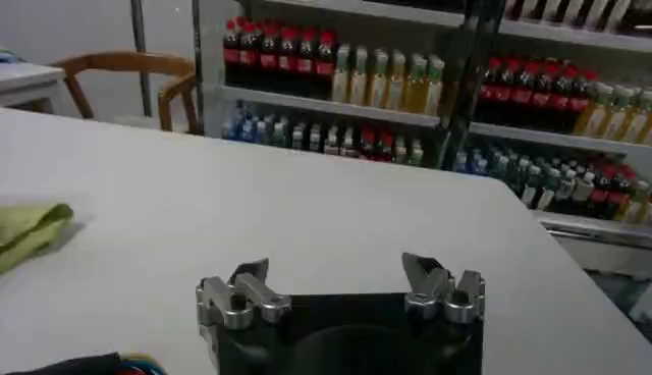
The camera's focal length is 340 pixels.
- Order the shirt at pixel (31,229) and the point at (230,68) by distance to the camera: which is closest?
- the shirt at pixel (31,229)
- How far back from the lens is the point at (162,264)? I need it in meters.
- 0.339 m
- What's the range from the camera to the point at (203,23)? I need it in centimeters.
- 116.4 cm
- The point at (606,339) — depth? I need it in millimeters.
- 321 mm
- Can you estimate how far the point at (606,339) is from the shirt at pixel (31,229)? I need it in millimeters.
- 590 mm
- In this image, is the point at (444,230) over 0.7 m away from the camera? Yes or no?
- no
